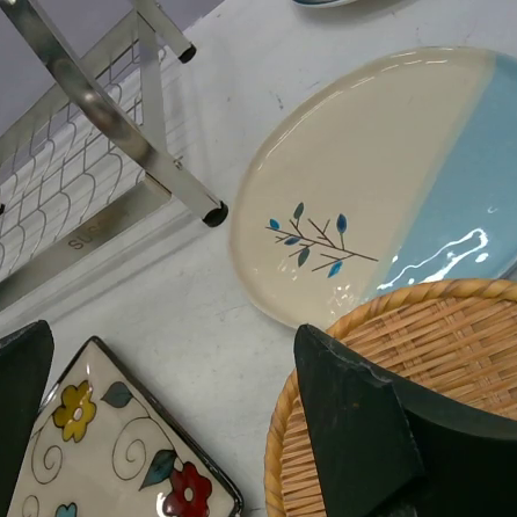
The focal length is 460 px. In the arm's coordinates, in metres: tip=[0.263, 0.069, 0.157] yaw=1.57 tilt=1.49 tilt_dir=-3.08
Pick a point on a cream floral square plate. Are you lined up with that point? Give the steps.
Cream floral square plate: pixel (115, 481)
Spot straight below the gripper: (342, 425)
Offset right in the picture ≈ -0.171 m
Offset up in the picture ≈ -0.009 m
Picture right, in the arm's axes = (cos(yaw), sin(yaw)) = (cos(1.57), sin(1.57)) = (0.001, 1.000)
Picture up, in the arm's axes = (-sin(yaw), cos(yaw)) = (-1.000, 0.001)
Move = offset right × picture right + offset up × picture up = -0.171 × (0.001, 1.000) + (-0.009) × (-1.000, 0.001) = (0.009, -0.171) m
New position = tip + move = (0.263, 0.069) + (0.009, -0.171) = (0.272, -0.102) m
Distance to move = √(0.009² + (-0.171)²) = 0.171 m
Lined up (within 0.02 m)? 0.171 ≥ 0.02, so no
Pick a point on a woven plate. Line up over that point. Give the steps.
Woven plate: pixel (475, 341)
Spot straight below the gripper: (342, 425)
Offset right in the picture ≈ 0.072 m
Offset up in the picture ≈ 0.024 m
Picture right, in the arm's axes = (cos(yaw), sin(yaw)) = (cos(1.57), sin(1.57)) = (0.001, 1.000)
Picture up, in the arm's axes = (-sin(yaw), cos(yaw)) = (-1.000, 0.001)
Move = offset right × picture right + offset up × picture up = 0.072 × (0.001, 1.000) + 0.024 × (-1.000, 0.001) = (-0.024, 0.072) m
New position = tip + move = (0.263, 0.069) + (-0.024, 0.072) = (0.239, 0.141) m
Distance to move = √((-0.024)² + 0.072²) = 0.076 m
Lined up before the move (within 0.02 m)? 0.076 ≥ 0.02, so no
